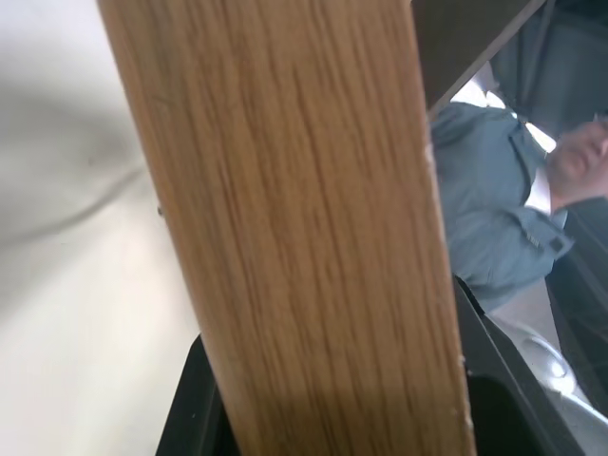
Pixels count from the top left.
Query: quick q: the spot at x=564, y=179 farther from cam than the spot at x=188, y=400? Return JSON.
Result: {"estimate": true}
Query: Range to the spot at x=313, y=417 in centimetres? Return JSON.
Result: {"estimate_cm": 5.8}
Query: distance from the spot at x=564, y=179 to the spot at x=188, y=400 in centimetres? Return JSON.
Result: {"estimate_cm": 100.6}
